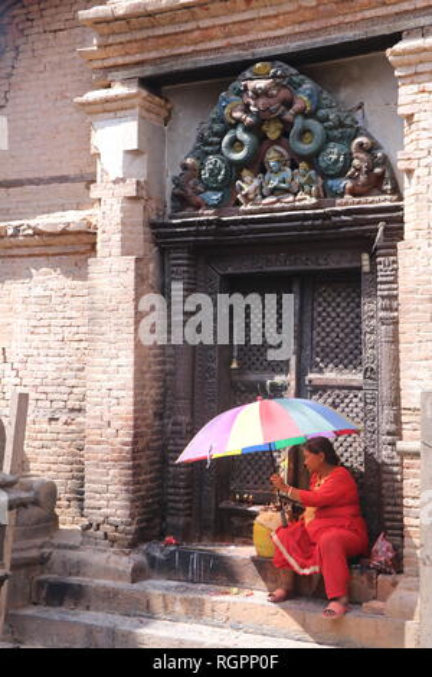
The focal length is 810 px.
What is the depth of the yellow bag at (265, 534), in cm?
650.0
